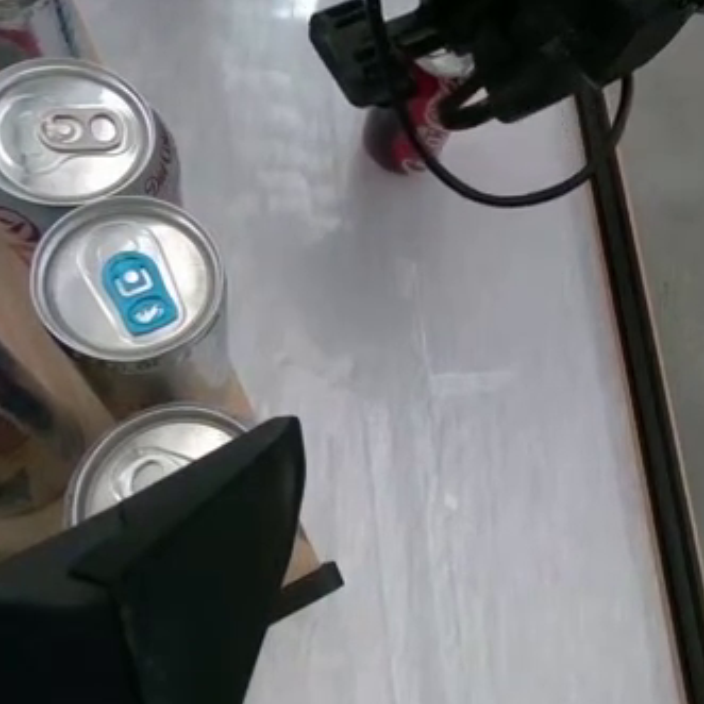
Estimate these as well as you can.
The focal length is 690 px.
The axial distance from the jaws to the red cola can at (443, 71) is 32.6 centimeters.
The axial distance from the jaws to the silver can at (126, 275) is 9.6 centimeters.
Aligning the TCP with the silver can at (126, 275) requires a shift to the left.
